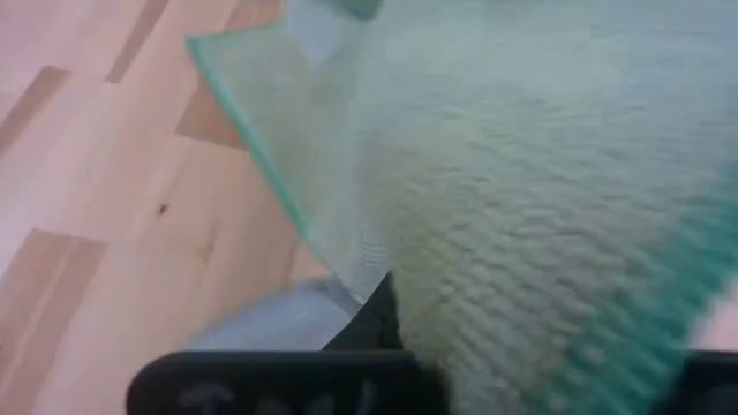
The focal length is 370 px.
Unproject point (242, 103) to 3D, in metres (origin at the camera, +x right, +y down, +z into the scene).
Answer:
(-0.086, -0.070, 0.247)

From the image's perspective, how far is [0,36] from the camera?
0.23m

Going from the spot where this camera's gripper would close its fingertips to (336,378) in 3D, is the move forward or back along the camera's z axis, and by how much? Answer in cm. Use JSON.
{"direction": "back", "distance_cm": 7.4}

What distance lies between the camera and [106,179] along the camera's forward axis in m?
0.21

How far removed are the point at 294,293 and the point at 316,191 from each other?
62 mm

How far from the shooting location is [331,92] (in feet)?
0.83

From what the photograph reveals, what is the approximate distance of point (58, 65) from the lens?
0.761ft

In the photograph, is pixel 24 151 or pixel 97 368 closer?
pixel 97 368

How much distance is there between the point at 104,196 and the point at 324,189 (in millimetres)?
121

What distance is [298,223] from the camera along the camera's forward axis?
8.70 inches

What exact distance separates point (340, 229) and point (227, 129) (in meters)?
0.10

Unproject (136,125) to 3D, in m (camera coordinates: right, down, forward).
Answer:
(-0.143, -0.051, 0.226)

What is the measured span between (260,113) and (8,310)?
0.538 ft

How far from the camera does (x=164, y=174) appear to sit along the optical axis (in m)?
0.22

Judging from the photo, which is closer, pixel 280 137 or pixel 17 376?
pixel 17 376

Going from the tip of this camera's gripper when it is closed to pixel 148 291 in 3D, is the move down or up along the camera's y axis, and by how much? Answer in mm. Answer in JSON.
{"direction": "down", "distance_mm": 24}

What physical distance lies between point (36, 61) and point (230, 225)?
0.16 metres

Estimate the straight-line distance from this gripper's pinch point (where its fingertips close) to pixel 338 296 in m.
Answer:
0.10

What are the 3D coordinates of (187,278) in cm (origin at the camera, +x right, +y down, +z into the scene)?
(-9.7, 3.7, 19.6)

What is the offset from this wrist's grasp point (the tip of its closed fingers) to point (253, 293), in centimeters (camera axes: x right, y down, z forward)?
(-7.4, 2.7, 9.0)

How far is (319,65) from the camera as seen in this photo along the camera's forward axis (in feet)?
0.87

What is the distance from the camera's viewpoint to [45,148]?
209 mm

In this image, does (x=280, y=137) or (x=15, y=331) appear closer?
(x=15, y=331)

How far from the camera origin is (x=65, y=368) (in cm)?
17.0

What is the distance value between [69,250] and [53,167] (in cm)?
5.2
